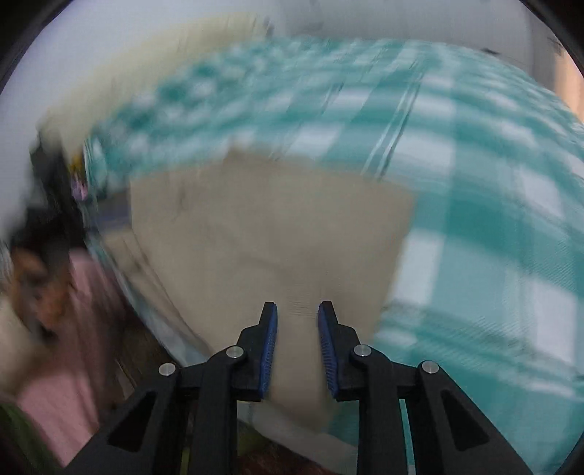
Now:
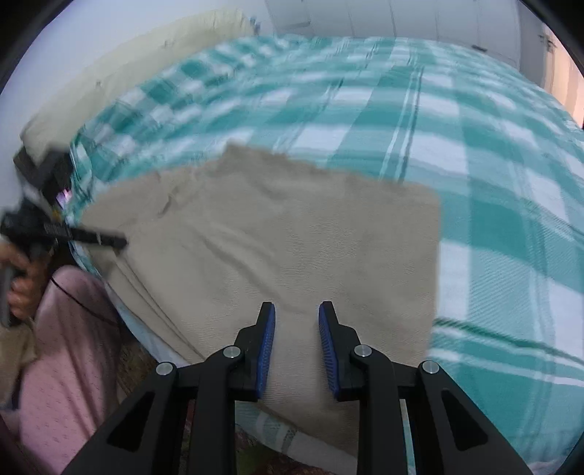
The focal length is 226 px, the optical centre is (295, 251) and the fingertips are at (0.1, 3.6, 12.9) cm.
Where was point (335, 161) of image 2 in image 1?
[326, 158]
